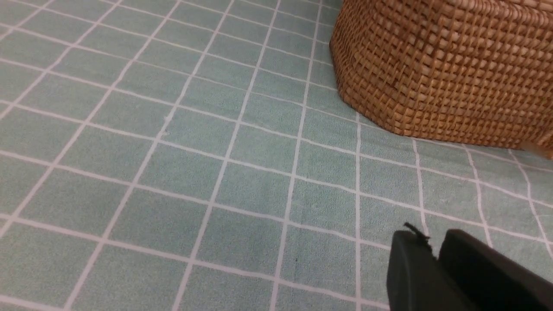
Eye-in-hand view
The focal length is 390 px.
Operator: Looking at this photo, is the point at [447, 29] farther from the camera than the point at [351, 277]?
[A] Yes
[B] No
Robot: A
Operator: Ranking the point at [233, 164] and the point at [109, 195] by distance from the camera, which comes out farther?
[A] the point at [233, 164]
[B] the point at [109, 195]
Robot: A
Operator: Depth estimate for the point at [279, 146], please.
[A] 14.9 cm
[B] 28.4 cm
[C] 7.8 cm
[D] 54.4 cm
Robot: B
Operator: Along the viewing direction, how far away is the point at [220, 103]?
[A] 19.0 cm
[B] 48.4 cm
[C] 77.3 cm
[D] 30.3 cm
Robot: D
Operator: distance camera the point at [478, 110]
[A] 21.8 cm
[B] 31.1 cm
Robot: B
